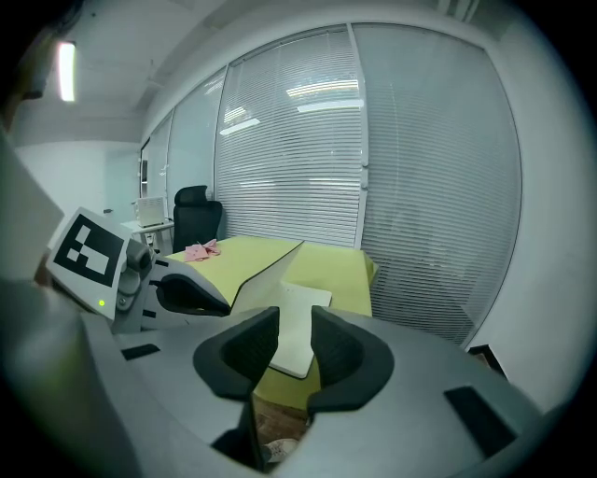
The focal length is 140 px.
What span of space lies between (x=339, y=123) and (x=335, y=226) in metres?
0.538

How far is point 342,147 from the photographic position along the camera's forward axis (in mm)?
616

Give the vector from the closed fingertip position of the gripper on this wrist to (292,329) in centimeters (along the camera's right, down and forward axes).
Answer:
(-0.4, 10.4, 10.6)

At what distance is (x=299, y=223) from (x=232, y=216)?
1.707 feet

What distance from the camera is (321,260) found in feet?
1.784

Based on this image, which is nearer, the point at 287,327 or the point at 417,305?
the point at 287,327

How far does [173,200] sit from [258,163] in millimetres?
1316

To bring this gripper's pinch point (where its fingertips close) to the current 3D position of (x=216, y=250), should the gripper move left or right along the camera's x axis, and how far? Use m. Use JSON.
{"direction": "left", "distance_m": 0.360}

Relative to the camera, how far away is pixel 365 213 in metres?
0.645

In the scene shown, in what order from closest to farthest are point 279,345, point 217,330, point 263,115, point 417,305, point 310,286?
point 217,330 < point 279,345 < point 310,286 < point 417,305 < point 263,115

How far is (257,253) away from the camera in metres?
0.595

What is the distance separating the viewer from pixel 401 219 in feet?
1.940

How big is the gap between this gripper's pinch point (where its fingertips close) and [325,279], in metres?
0.315

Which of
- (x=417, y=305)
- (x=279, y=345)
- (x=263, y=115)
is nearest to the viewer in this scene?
(x=279, y=345)

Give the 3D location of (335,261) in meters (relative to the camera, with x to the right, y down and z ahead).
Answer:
(0.140, 0.098, 0.525)

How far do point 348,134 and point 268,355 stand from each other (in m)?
0.824

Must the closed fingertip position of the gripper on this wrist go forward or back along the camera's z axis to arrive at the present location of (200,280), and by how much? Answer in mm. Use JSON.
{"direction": "forward", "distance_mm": 51}

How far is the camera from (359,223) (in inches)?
25.82

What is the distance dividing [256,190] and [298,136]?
0.410 meters

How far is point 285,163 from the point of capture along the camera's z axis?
0.739 meters

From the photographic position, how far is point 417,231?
1.868ft

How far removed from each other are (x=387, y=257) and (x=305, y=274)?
490 mm

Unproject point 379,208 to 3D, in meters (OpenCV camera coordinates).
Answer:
(0.390, -0.134, 0.625)

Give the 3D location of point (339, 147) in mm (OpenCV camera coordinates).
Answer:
(201, -442, 623)

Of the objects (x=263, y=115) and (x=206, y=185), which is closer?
(x=263, y=115)

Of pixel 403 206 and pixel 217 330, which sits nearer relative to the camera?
pixel 217 330

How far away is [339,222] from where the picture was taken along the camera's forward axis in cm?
70.1
